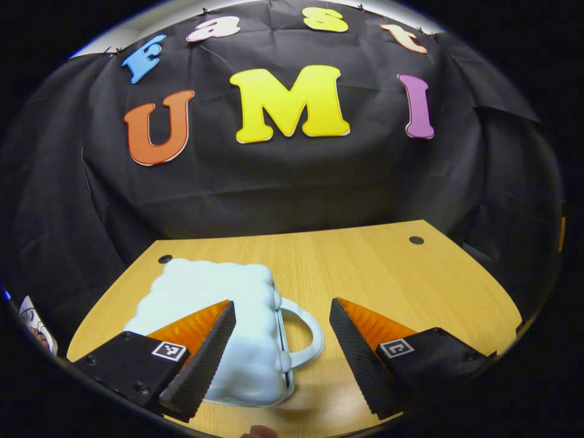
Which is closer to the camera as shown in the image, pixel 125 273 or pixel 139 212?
pixel 125 273

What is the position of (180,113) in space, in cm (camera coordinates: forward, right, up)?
(47.8, -36.4, 40.2)

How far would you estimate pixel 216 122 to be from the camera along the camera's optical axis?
1.649 ft

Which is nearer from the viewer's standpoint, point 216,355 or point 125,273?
point 216,355

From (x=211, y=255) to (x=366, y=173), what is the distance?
56.8 centimetres

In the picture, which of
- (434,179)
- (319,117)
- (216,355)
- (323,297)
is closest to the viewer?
(216,355)

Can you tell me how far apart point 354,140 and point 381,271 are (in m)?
0.432

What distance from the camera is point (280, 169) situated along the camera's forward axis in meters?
0.564

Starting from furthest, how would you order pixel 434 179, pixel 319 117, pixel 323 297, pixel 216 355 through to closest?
pixel 434 179 > pixel 319 117 > pixel 323 297 > pixel 216 355

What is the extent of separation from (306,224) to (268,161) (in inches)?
10.32

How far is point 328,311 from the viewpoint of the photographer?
0.337 m

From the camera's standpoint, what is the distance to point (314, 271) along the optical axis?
18.25 inches

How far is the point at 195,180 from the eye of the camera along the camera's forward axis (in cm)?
56.5

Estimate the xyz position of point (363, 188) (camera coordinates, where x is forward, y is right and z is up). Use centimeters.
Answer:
(60.1, 23.4, 11.4)

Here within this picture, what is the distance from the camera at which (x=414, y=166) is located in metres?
0.573

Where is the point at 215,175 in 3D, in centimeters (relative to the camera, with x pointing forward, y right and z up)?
(56.3, -24.0, 15.6)

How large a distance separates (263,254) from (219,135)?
1.409ft

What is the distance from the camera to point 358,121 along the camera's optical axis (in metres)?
0.509

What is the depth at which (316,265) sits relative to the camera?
0.483 m

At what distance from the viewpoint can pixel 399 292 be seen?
0.356m

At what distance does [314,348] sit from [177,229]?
62.9 centimetres

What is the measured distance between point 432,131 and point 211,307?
82.0cm

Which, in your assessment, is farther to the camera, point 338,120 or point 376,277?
point 338,120
